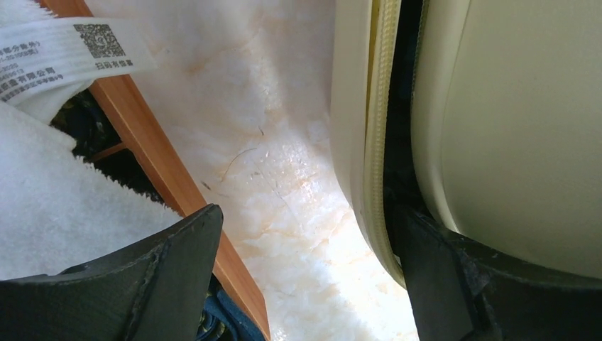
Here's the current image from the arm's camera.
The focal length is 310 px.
Which way, and how far, should the hand shift sideways to be centered on the blue cloth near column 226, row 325, in cm? No need to be exact. Reply in plain English. The left/right displacement of the blue cloth relative to the tool tip is 5 cm left.
